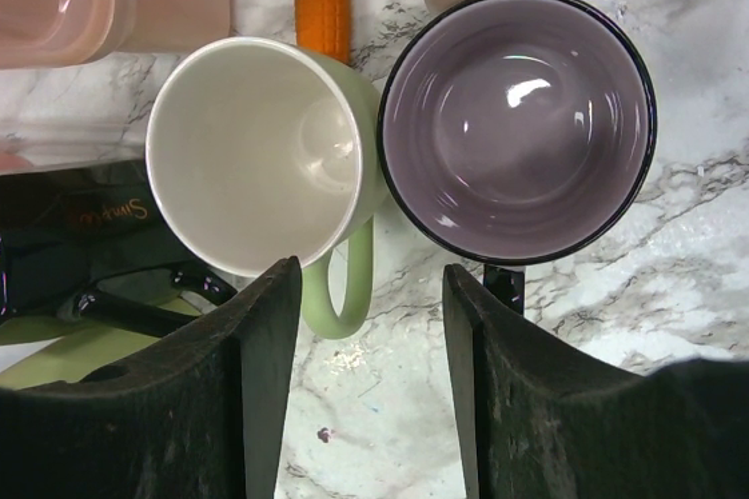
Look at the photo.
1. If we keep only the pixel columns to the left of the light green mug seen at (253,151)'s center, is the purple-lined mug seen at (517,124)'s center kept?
no
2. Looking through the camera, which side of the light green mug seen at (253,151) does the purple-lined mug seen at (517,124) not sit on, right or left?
left
